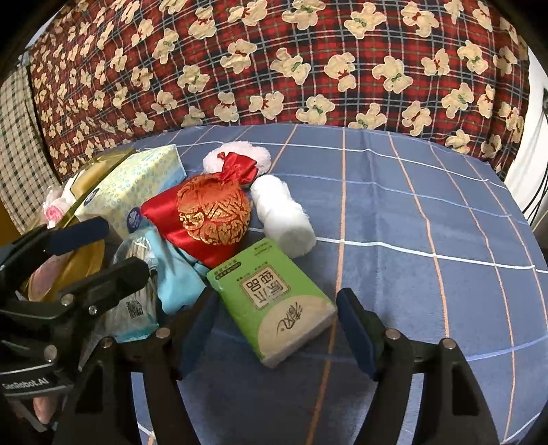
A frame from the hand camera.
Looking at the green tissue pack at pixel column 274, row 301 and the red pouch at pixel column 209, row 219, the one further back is the red pouch.
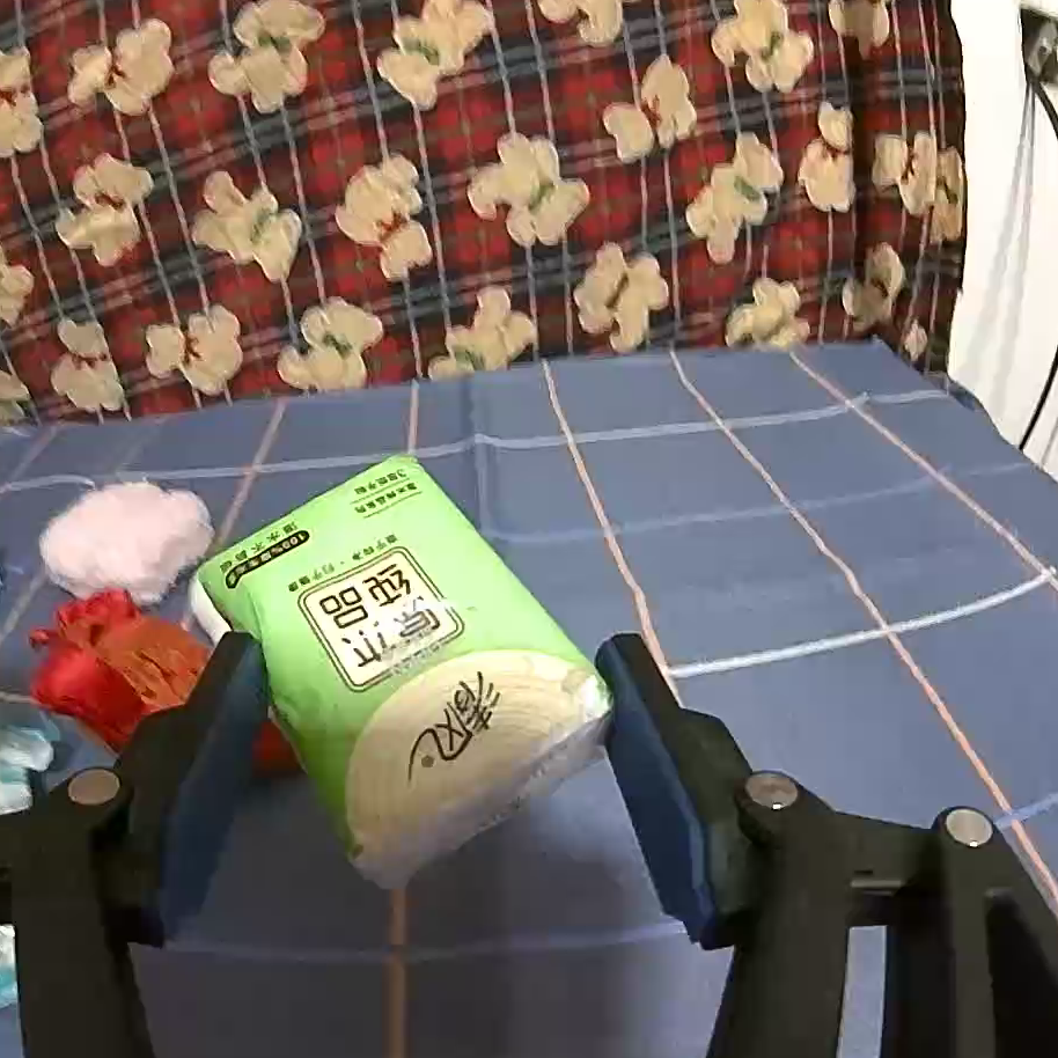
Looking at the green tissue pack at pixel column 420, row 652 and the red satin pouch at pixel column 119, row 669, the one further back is the red satin pouch.
